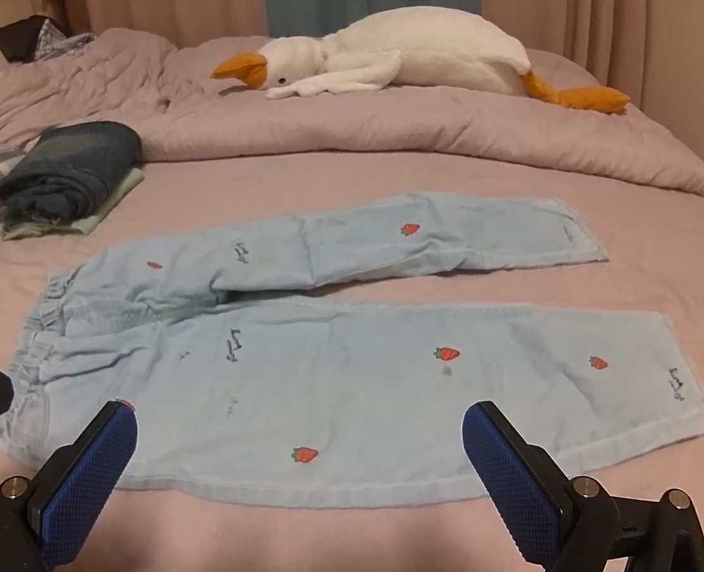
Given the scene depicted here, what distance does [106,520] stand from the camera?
18.9 cm

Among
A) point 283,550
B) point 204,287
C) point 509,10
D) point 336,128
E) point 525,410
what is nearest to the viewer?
point 283,550

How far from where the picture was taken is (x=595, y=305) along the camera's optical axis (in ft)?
1.109

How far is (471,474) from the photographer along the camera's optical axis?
22.4cm

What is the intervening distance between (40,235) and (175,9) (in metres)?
1.146

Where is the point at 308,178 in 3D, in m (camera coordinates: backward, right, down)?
(-0.530, -0.059, -0.151)

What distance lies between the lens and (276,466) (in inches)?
9.18

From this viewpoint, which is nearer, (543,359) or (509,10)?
(543,359)

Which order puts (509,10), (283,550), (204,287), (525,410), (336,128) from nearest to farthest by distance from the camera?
(283,550) < (525,410) < (204,287) < (336,128) < (509,10)

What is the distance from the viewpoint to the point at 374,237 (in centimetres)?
38.0

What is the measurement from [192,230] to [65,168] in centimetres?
23.3

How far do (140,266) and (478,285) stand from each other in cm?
34.9

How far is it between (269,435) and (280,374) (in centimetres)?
5.3

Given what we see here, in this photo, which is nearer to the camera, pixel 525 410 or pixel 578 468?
pixel 578 468

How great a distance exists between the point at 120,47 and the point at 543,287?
52.68 inches

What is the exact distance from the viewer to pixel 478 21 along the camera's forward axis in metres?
0.655

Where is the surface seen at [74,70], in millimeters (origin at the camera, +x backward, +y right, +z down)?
(-748, -751, -619)

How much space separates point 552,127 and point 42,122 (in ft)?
3.468

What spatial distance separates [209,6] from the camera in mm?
1064

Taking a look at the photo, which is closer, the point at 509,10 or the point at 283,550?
the point at 283,550

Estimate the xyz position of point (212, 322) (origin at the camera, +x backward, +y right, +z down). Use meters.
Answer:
(-0.326, -0.123, 0.033)

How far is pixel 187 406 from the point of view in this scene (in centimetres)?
26.4

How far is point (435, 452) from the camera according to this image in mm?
239
